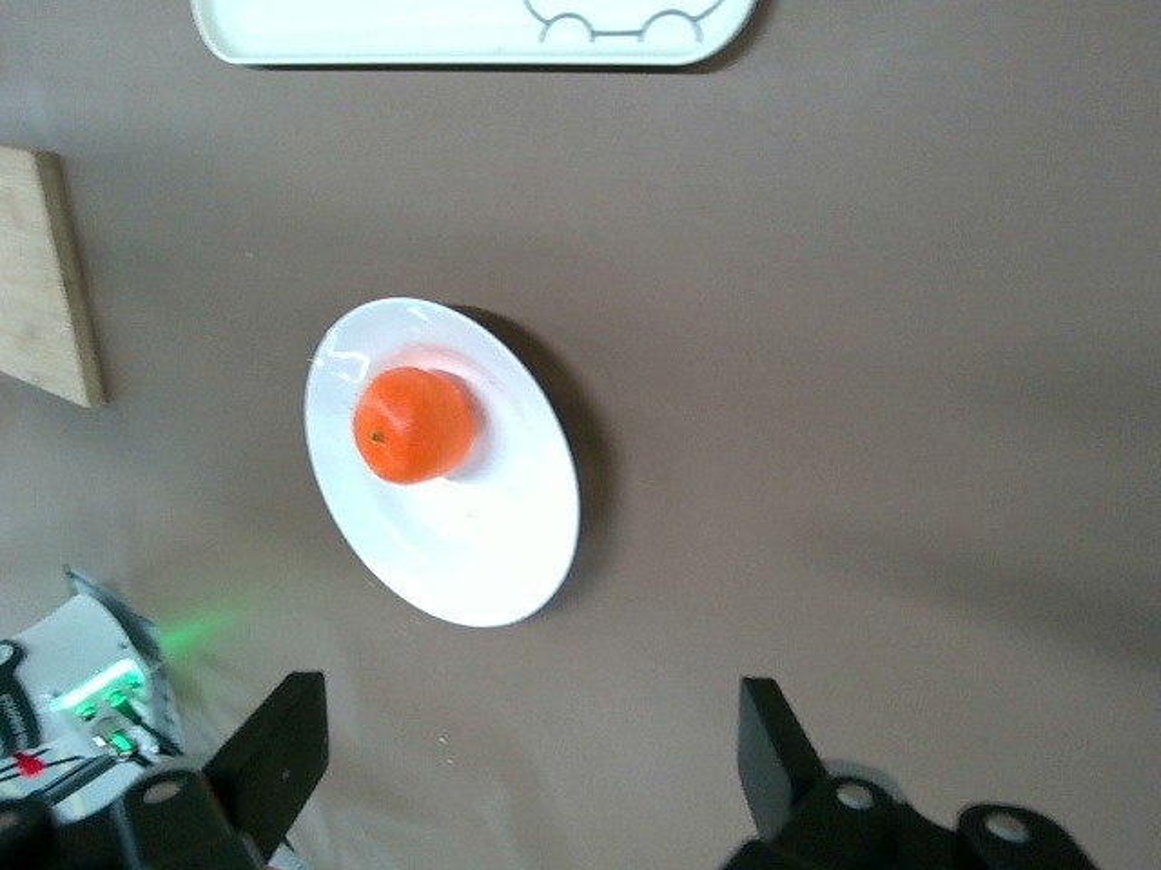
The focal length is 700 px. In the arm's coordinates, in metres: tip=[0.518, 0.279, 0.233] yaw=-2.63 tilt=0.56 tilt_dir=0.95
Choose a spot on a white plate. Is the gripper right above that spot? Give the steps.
White plate: at (474, 544)
Spot straight below the gripper: (789, 417)
Offset right in the image ≈ -0.207 m
Offset up in the image ≈ -0.125 m
Image right, in the arm's axes = (cos(yaw), sin(yaw)) = (cos(-2.63), sin(-2.63)) = (-0.872, -0.490)
Image up, in the arm's axes = (-sin(yaw), cos(yaw)) = (0.490, -0.872)
Move = offset right × image right + offset up × image up = -0.207 × (-0.872, -0.490) + (-0.125) × (0.490, -0.872) = (0.119, 0.210) m
Goal = tip + move = (0.518, 0.279) + (0.119, 0.210) = (0.637, 0.489) m
Length of the move = √(0.119² + 0.210²) = 0.241 m
Lined up (within 0.02 m)? 0.241 ≥ 0.02, so no
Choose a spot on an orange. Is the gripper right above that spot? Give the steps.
Orange: at (412, 412)
Spot straight below the gripper: (789, 417)
Offset right in the image ≈ -0.207 m
Offset up in the image ≈ -0.013 m
Image right, in the arm's axes = (cos(yaw), sin(yaw)) = (cos(-2.63), sin(-2.63)) = (-0.872, -0.490)
Image up, in the arm's axes = (-sin(yaw), cos(yaw)) = (0.490, -0.872)
Move = offset right × image right + offset up × image up = -0.207 × (-0.872, -0.490) + (-0.013) × (0.490, -0.872) = (0.174, 0.113) m
Goal = tip + move = (0.518, 0.279) + (0.174, 0.113) = (0.692, 0.392) m
Length of the move = √(0.174² + 0.113²) = 0.207 m
Lined up (within 0.02 m)? 0.207 ≥ 0.02, so no
